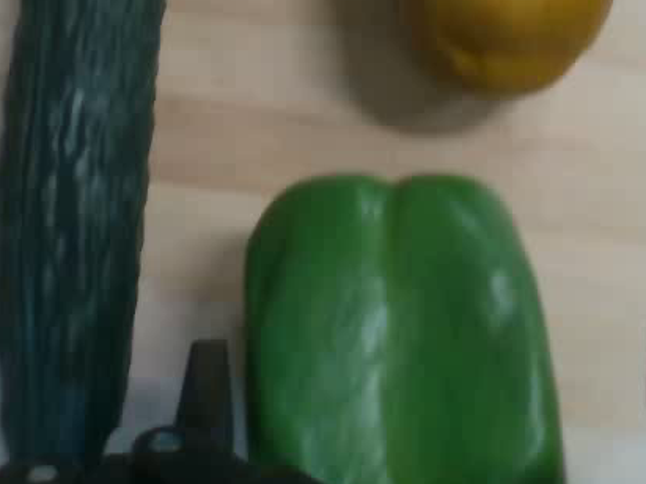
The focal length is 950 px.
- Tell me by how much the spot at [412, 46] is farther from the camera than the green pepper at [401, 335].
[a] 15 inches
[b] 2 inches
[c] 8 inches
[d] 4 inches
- b
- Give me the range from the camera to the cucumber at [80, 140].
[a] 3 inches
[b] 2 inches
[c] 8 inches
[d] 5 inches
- c
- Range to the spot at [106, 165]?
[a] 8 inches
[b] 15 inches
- a
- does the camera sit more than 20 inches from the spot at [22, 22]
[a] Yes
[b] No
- b
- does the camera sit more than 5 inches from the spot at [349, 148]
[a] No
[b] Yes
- b
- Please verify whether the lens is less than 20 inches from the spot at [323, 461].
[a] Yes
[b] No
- a
